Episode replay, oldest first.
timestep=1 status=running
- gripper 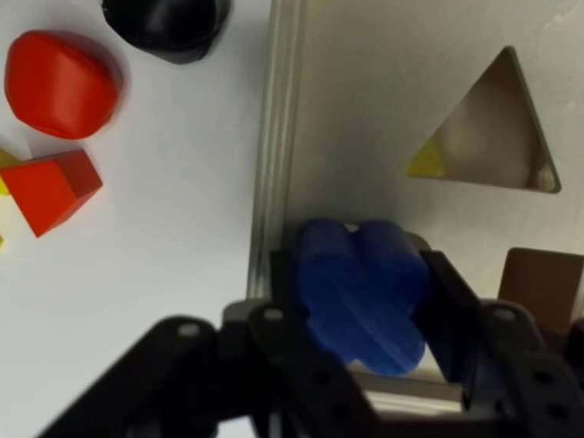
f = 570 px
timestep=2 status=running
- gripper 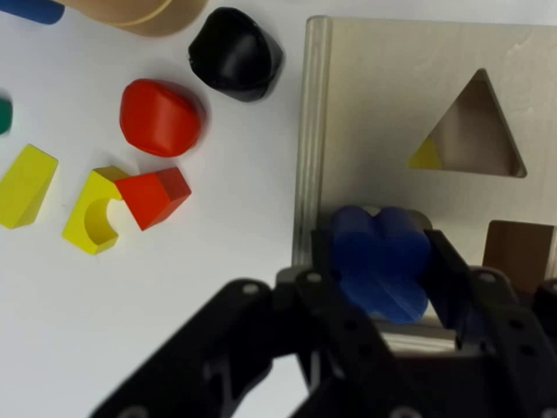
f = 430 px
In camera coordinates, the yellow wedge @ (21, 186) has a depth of thirty-five centimetres.
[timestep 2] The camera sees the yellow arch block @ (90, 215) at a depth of thirty-three centimetres.
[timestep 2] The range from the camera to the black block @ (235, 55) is twenty-seven centimetres.
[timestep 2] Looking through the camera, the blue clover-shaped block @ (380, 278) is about fifteen centimetres away.
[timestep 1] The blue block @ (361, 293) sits sixteen centimetres from the camera.
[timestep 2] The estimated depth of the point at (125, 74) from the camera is thirty-three centimetres.
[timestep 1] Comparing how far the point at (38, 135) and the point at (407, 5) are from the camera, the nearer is the point at (407, 5).
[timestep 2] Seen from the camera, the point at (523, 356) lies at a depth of eight centimetres.
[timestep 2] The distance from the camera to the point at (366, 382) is eight centimetres.
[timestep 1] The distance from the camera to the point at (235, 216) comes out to thirty-three centimetres.
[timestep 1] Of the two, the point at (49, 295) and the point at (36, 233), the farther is the point at (49, 295).
